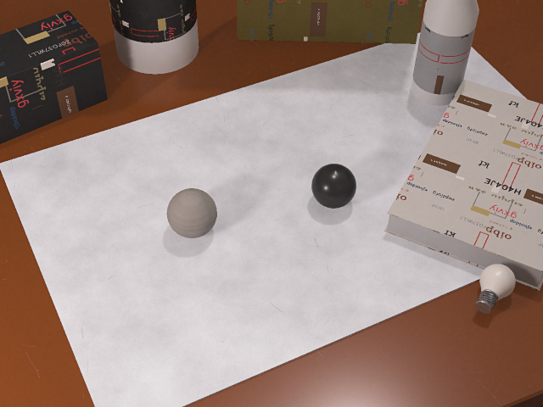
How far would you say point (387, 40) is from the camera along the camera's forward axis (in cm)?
91.6

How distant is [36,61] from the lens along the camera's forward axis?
780 mm

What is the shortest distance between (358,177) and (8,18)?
44.8cm

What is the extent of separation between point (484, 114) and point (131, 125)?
342mm

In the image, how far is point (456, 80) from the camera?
32.78 inches

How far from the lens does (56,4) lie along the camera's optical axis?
0.964 metres

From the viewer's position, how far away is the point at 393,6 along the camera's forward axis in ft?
2.898

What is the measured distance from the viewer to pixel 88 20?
944 mm

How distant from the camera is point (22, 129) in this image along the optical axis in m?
0.813

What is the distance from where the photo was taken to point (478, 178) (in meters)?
0.749

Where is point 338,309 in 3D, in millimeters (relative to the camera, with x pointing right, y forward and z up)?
(55, 683, -85)

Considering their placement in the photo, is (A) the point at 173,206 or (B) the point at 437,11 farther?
(B) the point at 437,11

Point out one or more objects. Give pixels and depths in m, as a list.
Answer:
- ball [333, 186]: 0.727 m

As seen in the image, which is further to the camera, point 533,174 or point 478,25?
point 478,25

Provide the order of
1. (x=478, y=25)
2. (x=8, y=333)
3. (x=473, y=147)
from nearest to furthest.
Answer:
(x=8, y=333), (x=473, y=147), (x=478, y=25)

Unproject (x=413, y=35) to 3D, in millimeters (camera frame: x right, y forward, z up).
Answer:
(153, 910, 181)

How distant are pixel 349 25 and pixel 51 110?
1.065ft

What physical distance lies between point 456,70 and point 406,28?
10.7cm
